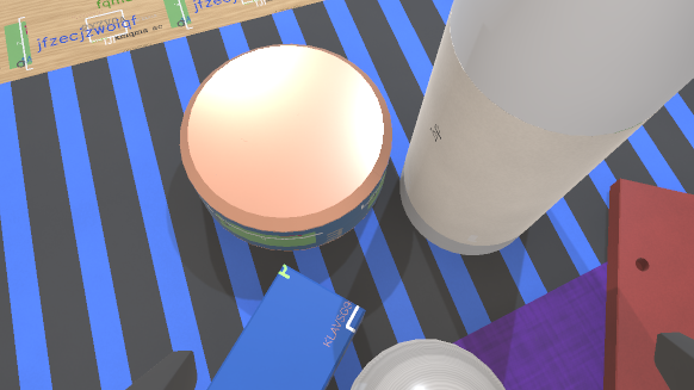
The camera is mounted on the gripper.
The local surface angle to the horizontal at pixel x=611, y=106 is 90°.
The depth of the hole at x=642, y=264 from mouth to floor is 0.5 centimeters.
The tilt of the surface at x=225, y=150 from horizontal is 0°.
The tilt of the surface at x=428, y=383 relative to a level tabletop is 29°.
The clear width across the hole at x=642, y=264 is 0.6 centimeters.
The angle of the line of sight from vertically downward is 21°.
